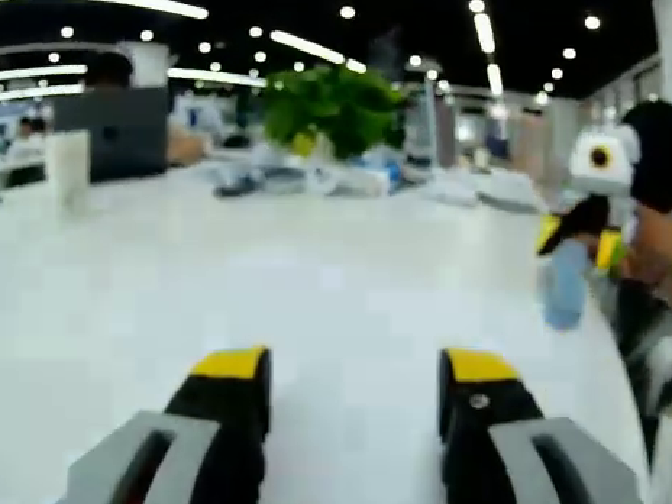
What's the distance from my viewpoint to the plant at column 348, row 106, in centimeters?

Roughly 55.1 centimeters.

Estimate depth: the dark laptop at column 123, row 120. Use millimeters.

Roughly 549 millimeters.

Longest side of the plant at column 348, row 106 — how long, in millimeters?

Roughly 296 millimeters.

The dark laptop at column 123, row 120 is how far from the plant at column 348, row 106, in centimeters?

Roughly 54.3 centimeters.

